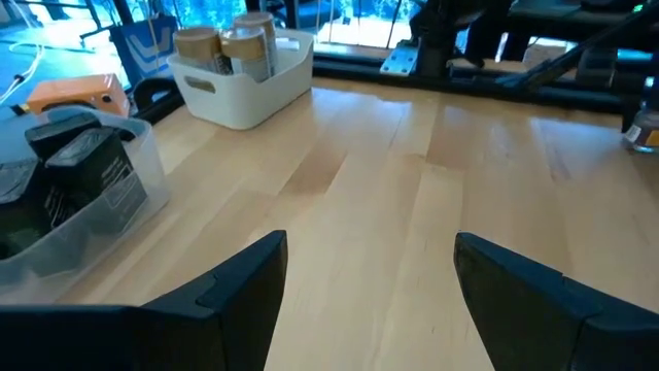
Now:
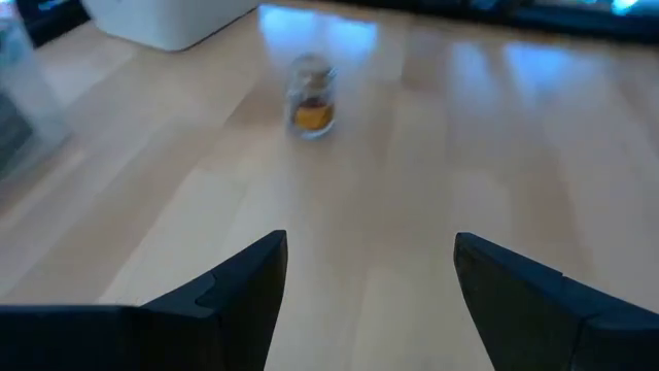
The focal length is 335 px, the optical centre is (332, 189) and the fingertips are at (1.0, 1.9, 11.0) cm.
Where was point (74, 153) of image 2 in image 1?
[172, 213]
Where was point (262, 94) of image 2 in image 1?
[311, 165]
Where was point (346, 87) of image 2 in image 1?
[380, 159]
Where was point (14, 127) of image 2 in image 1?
[135, 195]
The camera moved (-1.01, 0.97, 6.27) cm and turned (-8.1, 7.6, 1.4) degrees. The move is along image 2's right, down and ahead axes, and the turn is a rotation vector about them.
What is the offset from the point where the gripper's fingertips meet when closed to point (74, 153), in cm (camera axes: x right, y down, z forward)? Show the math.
Match in image 1: (172, 213)
Lens distortion: small
Corrected for the turn = (172, 213) rotated by (8.1, -7.6, -1.4) degrees = (114, 170)
Shift in x = 114 − 74 = 40 px
Pixels from centre = 114 − 332 = -218 px
Depth = (focal length × move right − pixels from centre × move ahead) / shift = (335 × (-1.01) − (-218) × 6.27) / 40 = (-338.35 − (-1366.86)) / 40 = 1028.51 / 40 = 25.7 cm
Right of the camera ≈ -20.1 cm
Down from the camera ≈ -2.8 cm
From the fingertips = (right, down, depth) − fingertips = (-20.1, -2.8, 25.7) − (1.0, 1.9, 11.0) = (-21.1, -4.7, 14.7) cm
If I closed now, would that point be between the fingertips? no
